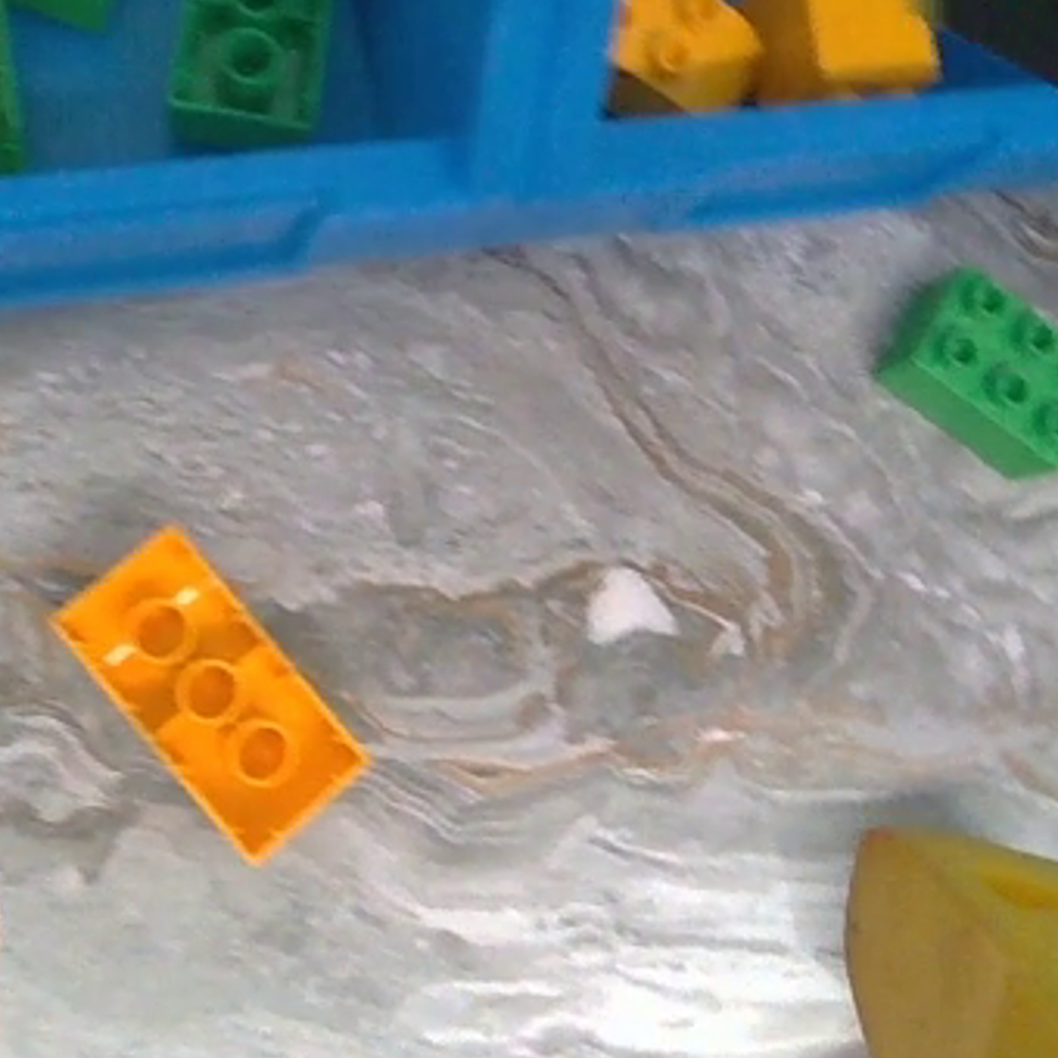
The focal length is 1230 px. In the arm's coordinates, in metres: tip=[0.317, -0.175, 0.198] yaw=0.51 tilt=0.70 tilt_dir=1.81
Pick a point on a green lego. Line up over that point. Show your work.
Green lego: at (975, 362)
Going straight down, the gripper lands at: (248, 789)
Gap right in the picture ≈ 0.176 m
Gap up in the picture ≈ 0.099 m
Picture right, in the arm's axes = (cos(yaw), sin(yaw)) = (cos(0.51), sin(0.51)) = (0.873, 0.488)
Picture up, in the arm's axes = (-sin(yaw), cos(yaw)) = (-0.488, 0.873)
Move = gap right * picture right + gap up * picture up = 0.176 * (0.873, 0.488) + 0.099 * (-0.488, 0.873) = (0.105, 0.172) m
Goal = tip + move = (0.317, -0.175) + (0.105, 0.172) = (0.422, -0.003) m
Length of the move = sqrt(0.105^2 + 0.172^2) = 0.202 m
Already lined up (within 0.02 m)? 0.202 >= 0.02, so no
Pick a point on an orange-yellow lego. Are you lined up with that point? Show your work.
Orange-yellow lego: at (166, 636)
Going straight down, the gripper lands at: (248, 789)
Gap right in the picture ≈ -0.017 m
Gap up in the picture ≈ 0.030 m
Picture right, in the arm's axes = (cos(yaw), sin(yaw)) = (cos(0.51), sin(0.51)) = (0.873, 0.488)
Picture up, in the arm's axes = (-sin(yaw), cos(yaw)) = (-0.488, 0.873)
Move = gap right * picture right + gap up * picture up = -0.017 * (0.873, 0.488) + 0.030 * (-0.488, 0.873) = (-0.029, 0.018) m
Goal = tip + move = (0.317, -0.175) + (-0.029, 0.018) = (0.288, -0.157) m
Length of the move = sqrt((-0.029)^2 + 0.018^2) = 0.034 m
Lined up (within 0.02 m)? 0.034 >= 0.02, so no
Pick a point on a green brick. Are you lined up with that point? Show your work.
Green brick: at (247, 76)
Going straight down, the gripper lands at: (248, 789)
Gap right in the picture ≈ -0.004 m
Gap up in the picture ≈ 0.157 m
Picture right, in the arm's axes = (cos(yaw), sin(yaw)) = (cos(0.51), sin(0.51)) = (0.873, 0.488)
Picture up, in the arm's axes = (-sin(yaw), cos(yaw)) = (-0.488, 0.873)
Move = gap right * picture right + gap up * picture up = -0.004 * (0.873, 0.488) + 0.157 * (-0.488, 0.873) = (-0.080, 0.135) m
Goal = tip + move = (0.317, -0.175) + (-0.080, 0.135) = (0.237, -0.040) m
Length of the move = sqrt((-0.080)^2 + 0.135^2) = 0.157 m
Lined up (within 0.02 m)? 0.157 >= 0.02, so no
